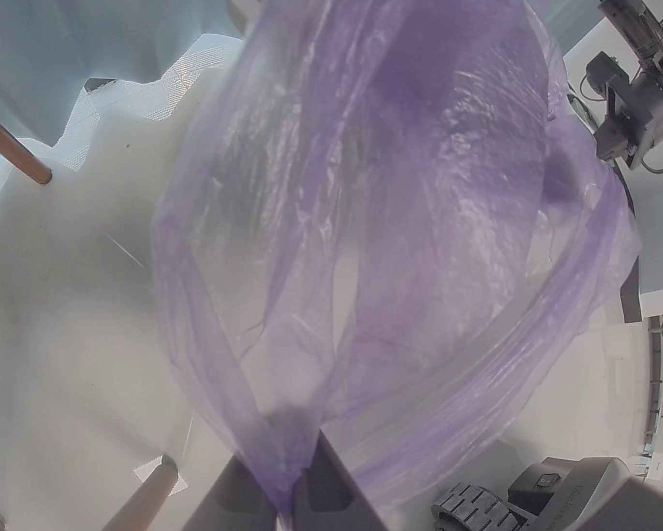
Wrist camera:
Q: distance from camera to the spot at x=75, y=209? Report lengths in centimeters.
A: 21.5 centimeters
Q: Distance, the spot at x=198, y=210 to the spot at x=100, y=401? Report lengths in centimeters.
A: 25.9 centimeters
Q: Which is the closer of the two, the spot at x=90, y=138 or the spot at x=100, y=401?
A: the spot at x=100, y=401
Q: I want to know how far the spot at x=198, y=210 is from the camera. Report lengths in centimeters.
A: 25.3 centimeters
